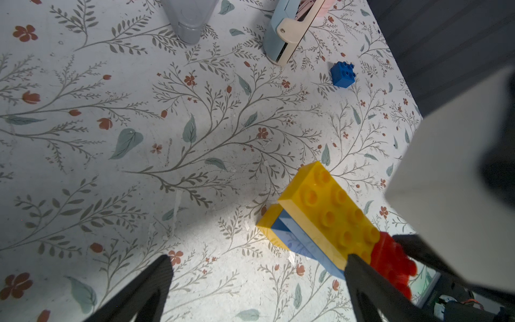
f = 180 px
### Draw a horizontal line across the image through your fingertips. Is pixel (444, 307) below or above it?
below

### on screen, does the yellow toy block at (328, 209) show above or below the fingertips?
above

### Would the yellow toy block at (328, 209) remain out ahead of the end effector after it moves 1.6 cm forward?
yes

